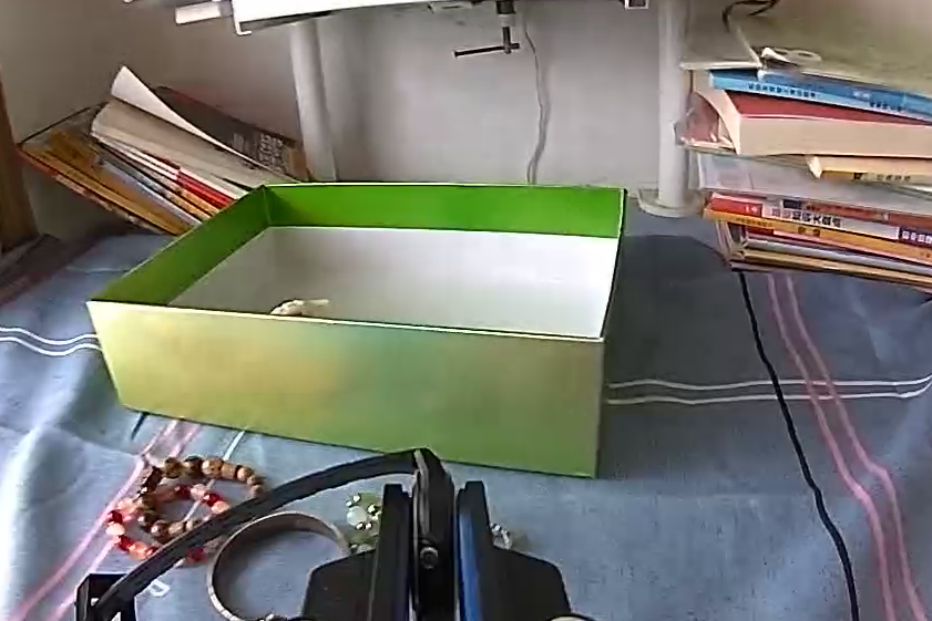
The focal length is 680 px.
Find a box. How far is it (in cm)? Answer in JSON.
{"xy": [456, 333], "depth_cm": 28.2}
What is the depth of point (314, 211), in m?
0.508
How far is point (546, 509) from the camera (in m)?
0.287
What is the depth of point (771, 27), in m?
0.468
